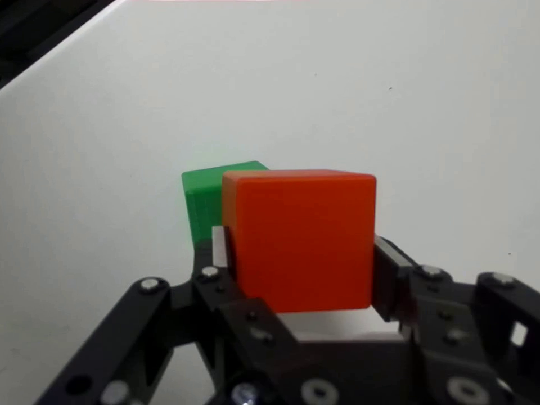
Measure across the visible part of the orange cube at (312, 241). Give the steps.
Real span ≈ 5.3 cm
Edges: (232, 241), (373, 241)
Span in the image = 373 − 232 = 141 px
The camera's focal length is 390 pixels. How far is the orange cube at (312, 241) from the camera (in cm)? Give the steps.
Depth = focal length × real span / span in the image = 390 × 5.3 / 141 = 14.7 cm
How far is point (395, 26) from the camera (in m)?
0.23
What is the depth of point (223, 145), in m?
0.24
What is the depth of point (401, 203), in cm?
26.0
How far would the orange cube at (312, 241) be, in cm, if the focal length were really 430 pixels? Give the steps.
Depth = focal length × real span / span in the image = 430 × 5.3 / 141 = 16.2 cm
